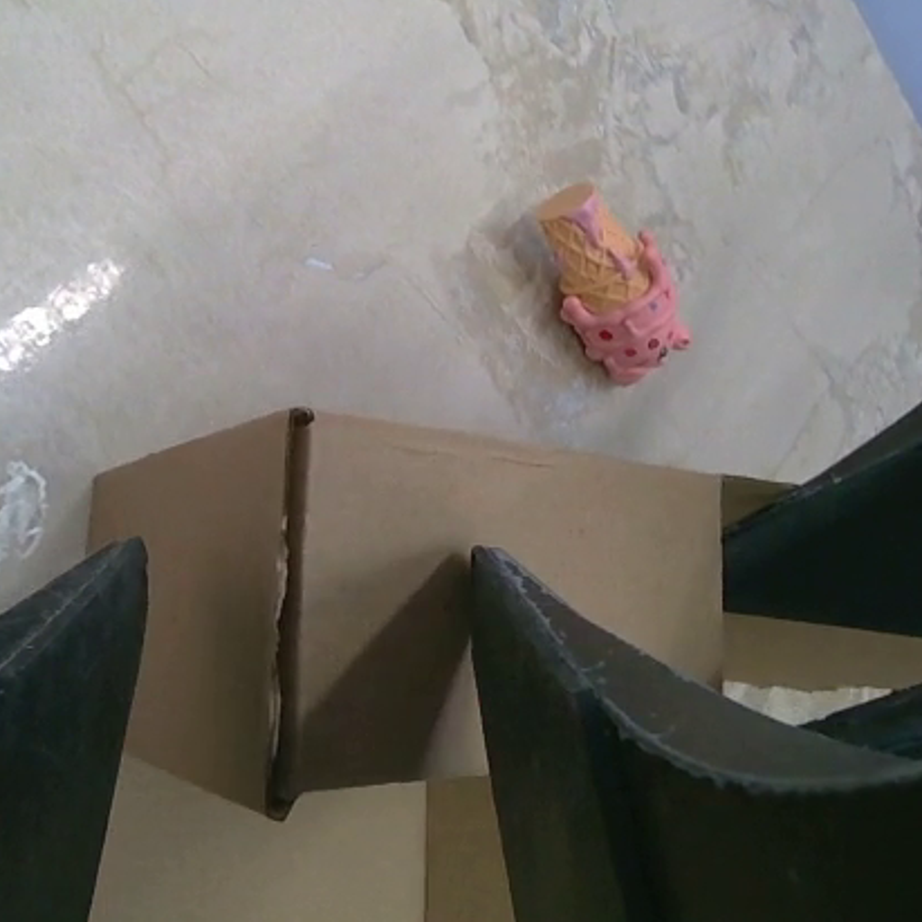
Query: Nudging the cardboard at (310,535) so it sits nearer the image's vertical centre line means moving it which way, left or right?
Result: Right
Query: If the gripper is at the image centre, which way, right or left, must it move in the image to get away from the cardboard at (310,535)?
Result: Right
